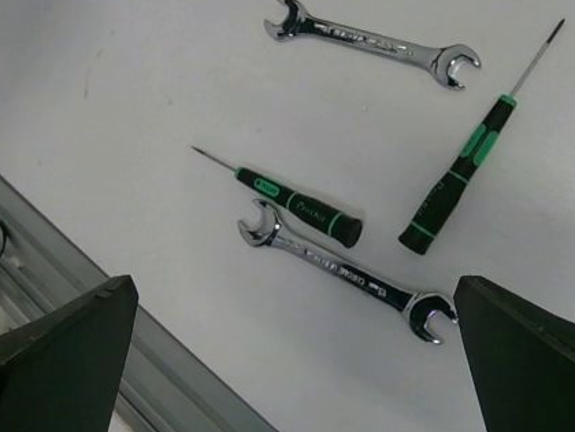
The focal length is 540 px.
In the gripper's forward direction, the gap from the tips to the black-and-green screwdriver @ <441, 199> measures 118 mm.
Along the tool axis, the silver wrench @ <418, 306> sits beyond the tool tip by 79 mm.
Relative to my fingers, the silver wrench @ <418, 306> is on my right.
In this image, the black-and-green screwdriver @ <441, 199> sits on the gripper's right.
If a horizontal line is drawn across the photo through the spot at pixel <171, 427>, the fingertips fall above it.
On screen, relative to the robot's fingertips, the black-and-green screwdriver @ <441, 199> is higher.
